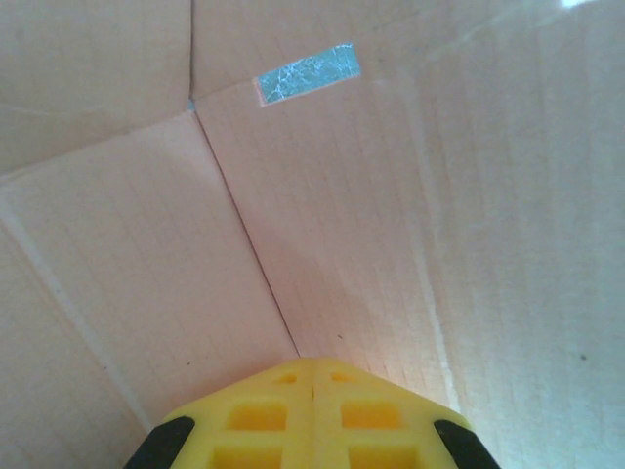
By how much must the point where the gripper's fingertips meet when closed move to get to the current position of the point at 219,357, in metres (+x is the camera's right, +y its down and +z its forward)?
(-0.020, -0.008, -0.011)

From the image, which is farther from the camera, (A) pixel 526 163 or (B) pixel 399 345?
(B) pixel 399 345

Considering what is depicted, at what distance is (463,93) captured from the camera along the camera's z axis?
0.196ft

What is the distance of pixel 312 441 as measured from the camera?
0.058 meters

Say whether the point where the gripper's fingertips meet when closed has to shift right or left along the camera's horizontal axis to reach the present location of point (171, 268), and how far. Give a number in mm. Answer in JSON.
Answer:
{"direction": "left", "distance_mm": 28}

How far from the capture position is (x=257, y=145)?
7.8cm

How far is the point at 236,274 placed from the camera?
87mm

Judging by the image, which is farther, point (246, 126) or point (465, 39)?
point (246, 126)

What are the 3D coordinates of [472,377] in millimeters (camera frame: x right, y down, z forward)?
(36, 32, 85)

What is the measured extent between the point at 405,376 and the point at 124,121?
0.081 metres

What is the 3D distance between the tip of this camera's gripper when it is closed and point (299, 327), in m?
0.012

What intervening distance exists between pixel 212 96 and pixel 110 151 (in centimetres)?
2.3

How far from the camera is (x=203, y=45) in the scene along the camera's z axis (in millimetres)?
72

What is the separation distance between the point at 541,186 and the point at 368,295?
0.040 m

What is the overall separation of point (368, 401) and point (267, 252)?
3.9 centimetres

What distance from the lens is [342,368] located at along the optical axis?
0.274ft

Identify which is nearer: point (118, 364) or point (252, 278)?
point (118, 364)

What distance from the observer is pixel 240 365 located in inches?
3.43

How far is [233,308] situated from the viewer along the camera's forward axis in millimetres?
86

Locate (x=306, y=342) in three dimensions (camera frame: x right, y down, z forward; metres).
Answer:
(0.000, 0.027, 0.098)

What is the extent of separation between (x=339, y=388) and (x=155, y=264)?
4.3cm

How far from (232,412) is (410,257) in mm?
44

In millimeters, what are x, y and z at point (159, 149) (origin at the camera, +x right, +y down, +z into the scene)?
(-29, -17, 74)

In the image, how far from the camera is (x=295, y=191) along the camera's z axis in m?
0.080
